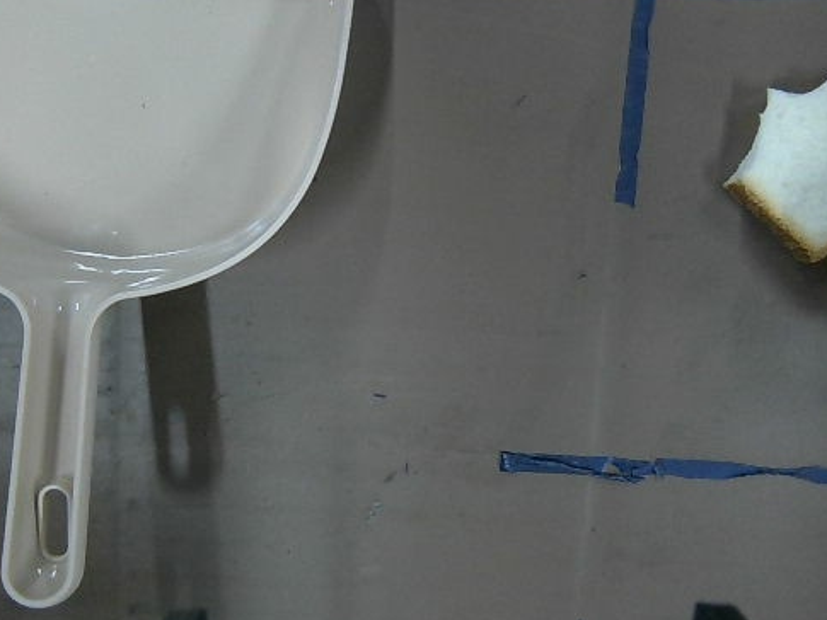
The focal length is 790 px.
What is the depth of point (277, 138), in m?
0.384
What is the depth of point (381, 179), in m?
0.389
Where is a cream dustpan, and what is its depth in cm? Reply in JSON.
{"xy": [86, 118], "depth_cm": 38.2}
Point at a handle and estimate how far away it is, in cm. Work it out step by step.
Pixel: (52, 447)
Endpoints: (42, 607), (59, 293)
Apparent span = √((59 - 42)² + (607 - 293)²) = 314 px
Real span ≈ 13.0 cm
Depth = focal length · real span / apparent span = 790 · 13.0 / 314 = 32.7 cm
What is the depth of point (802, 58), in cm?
38.1
